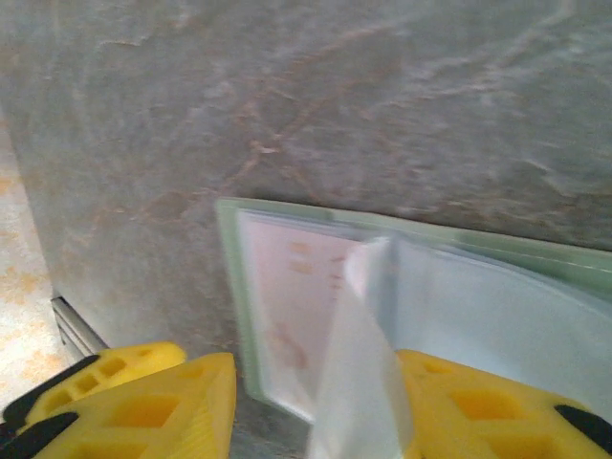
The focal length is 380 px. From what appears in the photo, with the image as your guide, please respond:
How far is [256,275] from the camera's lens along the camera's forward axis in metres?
0.156

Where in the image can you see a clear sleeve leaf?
(360, 382)

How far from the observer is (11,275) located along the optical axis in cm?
50.3

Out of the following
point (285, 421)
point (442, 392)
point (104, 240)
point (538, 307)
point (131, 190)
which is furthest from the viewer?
point (104, 240)

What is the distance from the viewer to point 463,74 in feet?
0.296

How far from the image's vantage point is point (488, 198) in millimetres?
94

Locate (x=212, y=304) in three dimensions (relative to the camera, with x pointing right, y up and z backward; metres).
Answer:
(-0.055, -0.044, -0.210)

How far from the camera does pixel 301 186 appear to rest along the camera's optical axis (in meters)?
0.138

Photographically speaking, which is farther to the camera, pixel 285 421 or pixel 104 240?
pixel 104 240

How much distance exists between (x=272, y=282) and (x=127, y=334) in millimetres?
250

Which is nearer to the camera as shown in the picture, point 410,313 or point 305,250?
point 410,313

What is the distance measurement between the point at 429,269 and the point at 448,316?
0.047 feet

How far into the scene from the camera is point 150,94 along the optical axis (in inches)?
7.56

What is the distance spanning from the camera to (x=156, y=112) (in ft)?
0.635

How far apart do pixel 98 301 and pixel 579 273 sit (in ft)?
1.313

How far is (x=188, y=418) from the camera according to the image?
0.205 ft

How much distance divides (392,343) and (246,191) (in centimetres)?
8.6

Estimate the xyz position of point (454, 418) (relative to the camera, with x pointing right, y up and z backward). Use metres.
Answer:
(0.024, -0.031, -0.061)
